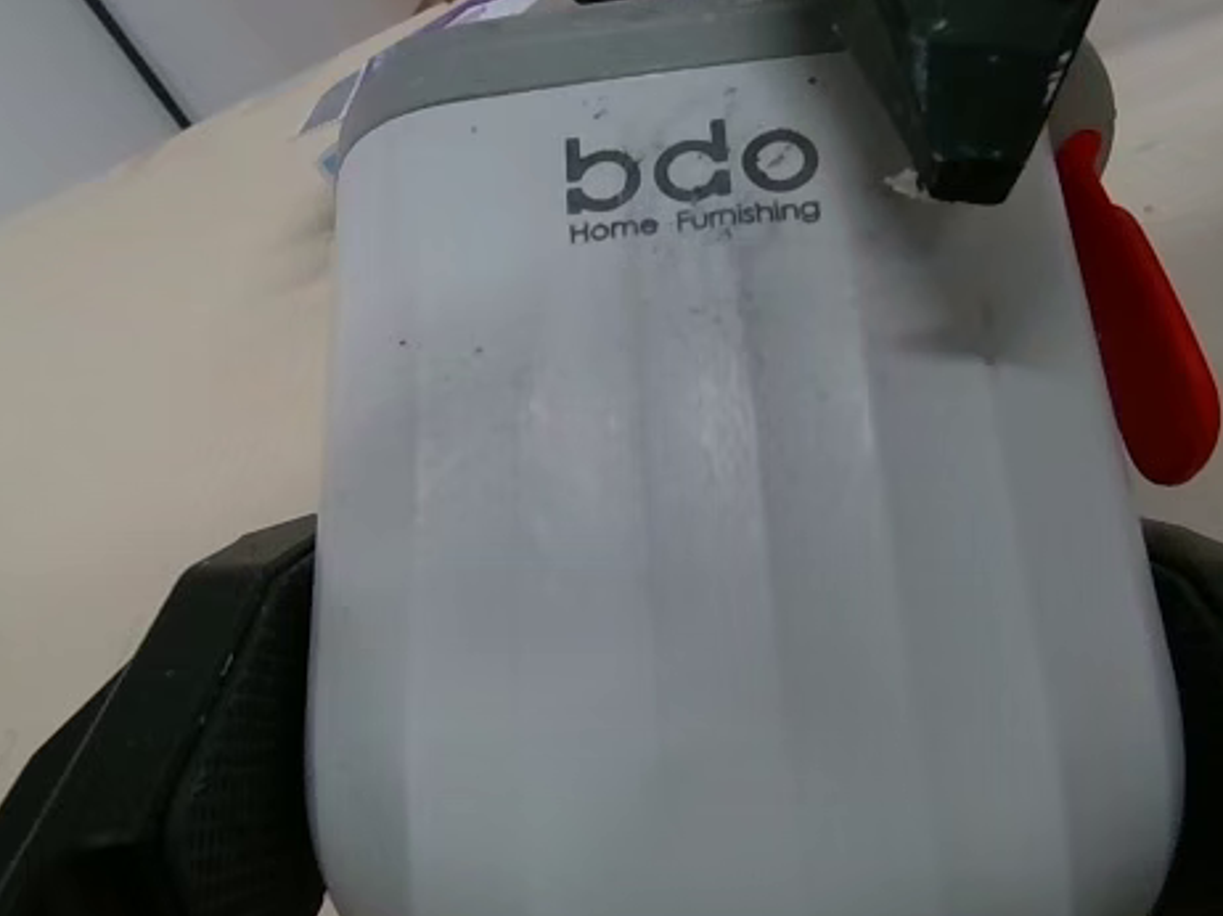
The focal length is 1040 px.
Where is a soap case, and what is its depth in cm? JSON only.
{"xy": [731, 612], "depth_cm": 6.5}
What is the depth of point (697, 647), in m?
0.065
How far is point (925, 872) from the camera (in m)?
0.062
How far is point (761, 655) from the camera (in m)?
0.065
